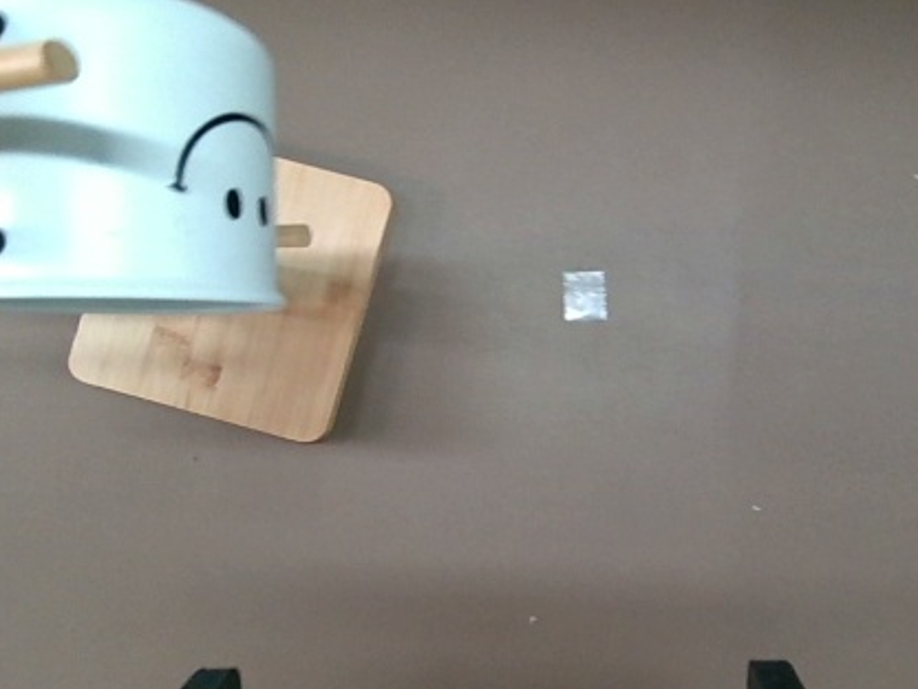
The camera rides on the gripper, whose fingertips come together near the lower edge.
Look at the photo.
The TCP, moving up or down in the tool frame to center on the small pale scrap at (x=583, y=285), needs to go 76mm up.
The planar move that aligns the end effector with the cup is 108mm to the left and 104mm up.
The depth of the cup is 231mm.
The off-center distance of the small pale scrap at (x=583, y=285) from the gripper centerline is 27mm to the right.
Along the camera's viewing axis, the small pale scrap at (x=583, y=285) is 517mm out.
